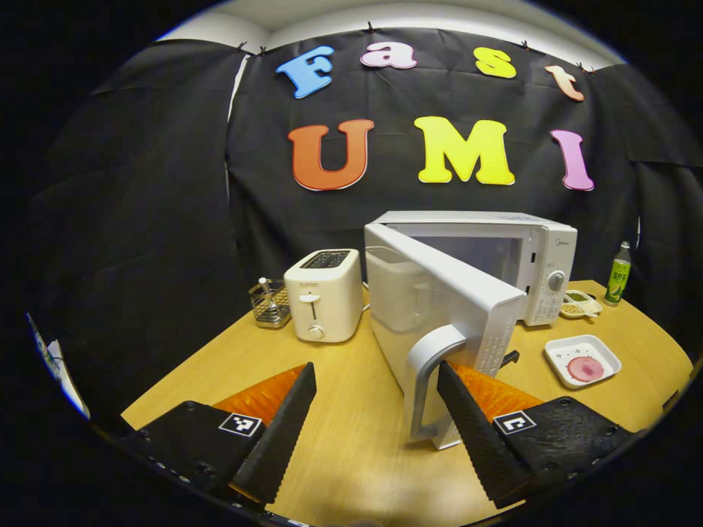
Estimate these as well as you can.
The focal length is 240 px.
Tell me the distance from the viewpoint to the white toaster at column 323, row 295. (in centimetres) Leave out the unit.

41.0

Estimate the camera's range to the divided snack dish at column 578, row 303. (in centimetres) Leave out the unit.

40.0

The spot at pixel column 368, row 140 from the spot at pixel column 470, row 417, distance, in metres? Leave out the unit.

0.837

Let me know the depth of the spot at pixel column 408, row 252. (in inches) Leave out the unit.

8.3

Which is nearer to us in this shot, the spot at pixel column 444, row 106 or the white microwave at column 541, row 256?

white microwave at column 541, row 256

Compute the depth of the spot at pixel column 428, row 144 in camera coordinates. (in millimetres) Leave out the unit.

676

